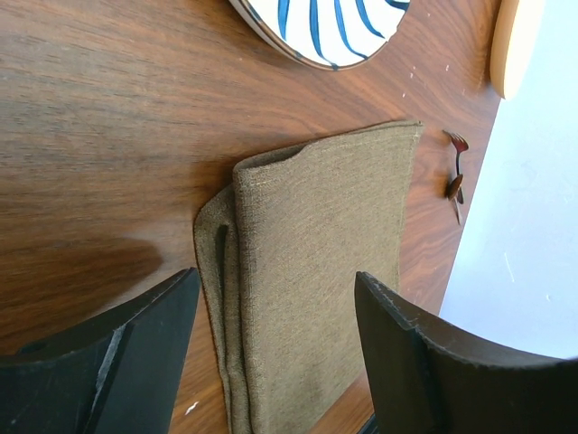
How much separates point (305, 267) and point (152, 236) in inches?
4.69

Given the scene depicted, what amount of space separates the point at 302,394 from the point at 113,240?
223 mm

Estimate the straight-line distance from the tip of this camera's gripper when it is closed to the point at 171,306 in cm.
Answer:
4.7

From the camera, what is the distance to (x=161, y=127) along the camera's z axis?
5.33 inches

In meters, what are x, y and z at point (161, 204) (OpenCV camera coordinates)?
(-0.055, -0.006, 0.145)

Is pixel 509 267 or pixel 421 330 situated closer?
pixel 421 330

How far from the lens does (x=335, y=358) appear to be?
0.326 meters

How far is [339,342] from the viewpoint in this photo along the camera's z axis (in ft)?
1.054

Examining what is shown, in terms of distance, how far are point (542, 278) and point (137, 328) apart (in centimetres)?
77.7

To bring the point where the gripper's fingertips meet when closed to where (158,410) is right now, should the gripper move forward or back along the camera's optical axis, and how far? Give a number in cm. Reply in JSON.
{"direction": "back", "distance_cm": 4.3}

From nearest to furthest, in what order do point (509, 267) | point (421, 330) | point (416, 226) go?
point (421, 330) → point (416, 226) → point (509, 267)

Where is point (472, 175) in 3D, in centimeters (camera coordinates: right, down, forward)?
(32.1, -7.9, 63.0)

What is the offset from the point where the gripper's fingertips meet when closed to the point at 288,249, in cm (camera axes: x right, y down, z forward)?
(0.4, -0.7, 6.9)

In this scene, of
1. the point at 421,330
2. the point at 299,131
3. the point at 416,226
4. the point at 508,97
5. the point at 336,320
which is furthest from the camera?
the point at 508,97

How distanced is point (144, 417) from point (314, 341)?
7.88 inches

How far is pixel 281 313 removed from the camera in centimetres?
23.0

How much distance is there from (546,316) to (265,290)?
69.7 centimetres

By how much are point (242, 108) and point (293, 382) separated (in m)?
0.208

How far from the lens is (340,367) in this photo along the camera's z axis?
0.341 m

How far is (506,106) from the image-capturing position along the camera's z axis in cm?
67.9

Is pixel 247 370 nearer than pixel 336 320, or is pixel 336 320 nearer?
pixel 247 370

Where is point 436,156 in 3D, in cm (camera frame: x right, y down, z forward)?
(17.0, -7.6, 42.1)

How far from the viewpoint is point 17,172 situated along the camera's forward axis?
0.103 metres

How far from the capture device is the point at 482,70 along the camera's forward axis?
47.9 centimetres

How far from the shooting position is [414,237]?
17.56 inches

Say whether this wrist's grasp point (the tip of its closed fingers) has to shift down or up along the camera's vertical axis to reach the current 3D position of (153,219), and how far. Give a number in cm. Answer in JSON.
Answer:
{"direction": "up", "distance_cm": 2.5}

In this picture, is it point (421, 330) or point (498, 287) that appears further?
point (498, 287)
